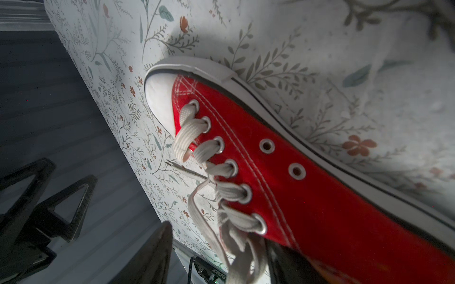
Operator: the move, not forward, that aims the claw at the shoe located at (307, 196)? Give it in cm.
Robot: right: 4.0, up: 3.2
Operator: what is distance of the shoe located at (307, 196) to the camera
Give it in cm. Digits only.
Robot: 7.4
